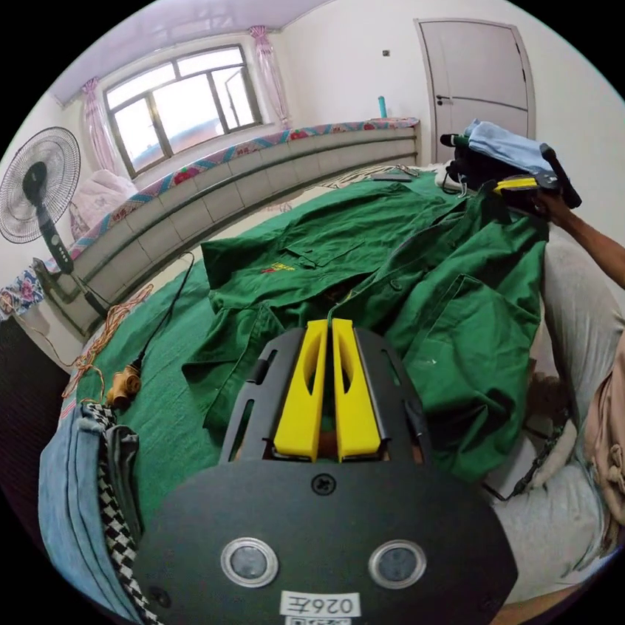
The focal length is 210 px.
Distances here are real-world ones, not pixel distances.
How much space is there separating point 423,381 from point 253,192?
1.402 m

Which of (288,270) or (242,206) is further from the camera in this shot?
(242,206)

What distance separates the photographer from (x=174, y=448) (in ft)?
0.715

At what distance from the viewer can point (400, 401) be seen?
0.070m

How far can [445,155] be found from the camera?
158.5cm

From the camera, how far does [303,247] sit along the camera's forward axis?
0.461 metres

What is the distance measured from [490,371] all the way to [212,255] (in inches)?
20.71

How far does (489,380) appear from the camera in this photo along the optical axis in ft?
0.467

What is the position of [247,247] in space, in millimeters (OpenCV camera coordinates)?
(-154, -153, 463)

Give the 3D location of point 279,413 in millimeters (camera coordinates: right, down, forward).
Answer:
(-13, 37, 70)

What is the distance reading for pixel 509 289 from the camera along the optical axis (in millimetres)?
233

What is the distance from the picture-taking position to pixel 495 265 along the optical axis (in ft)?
0.797

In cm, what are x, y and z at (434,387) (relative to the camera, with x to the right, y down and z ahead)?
(10.0, 6.1, 14.5)

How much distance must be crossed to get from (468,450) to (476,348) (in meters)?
0.103

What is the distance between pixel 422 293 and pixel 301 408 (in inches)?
8.62

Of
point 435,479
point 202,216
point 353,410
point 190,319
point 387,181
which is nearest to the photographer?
point 435,479

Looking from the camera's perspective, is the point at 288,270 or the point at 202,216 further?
the point at 202,216

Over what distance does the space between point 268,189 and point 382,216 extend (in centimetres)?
104.9

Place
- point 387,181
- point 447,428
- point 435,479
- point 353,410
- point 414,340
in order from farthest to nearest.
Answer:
point 387,181 > point 414,340 > point 447,428 > point 353,410 > point 435,479

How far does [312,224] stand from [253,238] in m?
0.162

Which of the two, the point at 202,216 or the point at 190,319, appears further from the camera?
the point at 202,216

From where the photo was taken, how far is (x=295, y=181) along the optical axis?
51.66 inches

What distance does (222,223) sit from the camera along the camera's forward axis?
117.1 cm
